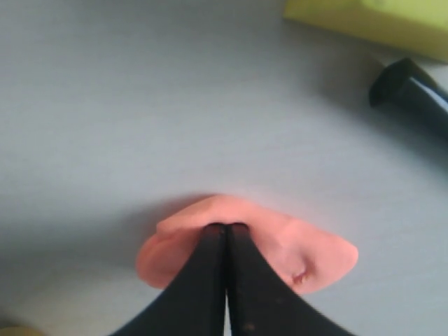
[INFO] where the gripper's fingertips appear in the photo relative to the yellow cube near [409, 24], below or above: Below.
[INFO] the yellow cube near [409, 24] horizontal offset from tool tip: Right by 4.4 centimetres.
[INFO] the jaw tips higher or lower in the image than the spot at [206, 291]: Higher.
